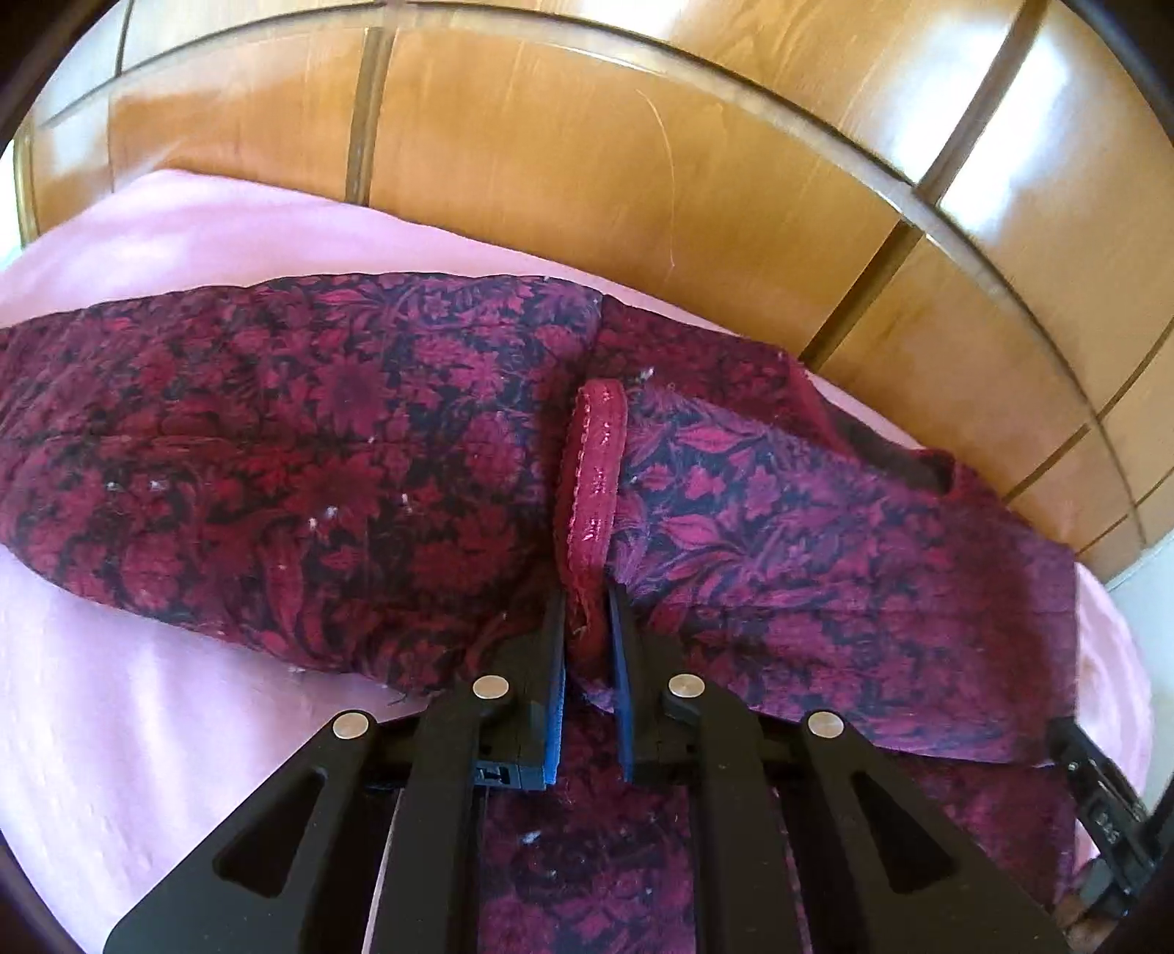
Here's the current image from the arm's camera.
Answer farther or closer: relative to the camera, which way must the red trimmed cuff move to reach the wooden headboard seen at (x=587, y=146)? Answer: farther
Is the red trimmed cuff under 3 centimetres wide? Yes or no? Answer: Yes.
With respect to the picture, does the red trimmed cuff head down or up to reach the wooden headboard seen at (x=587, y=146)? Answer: up
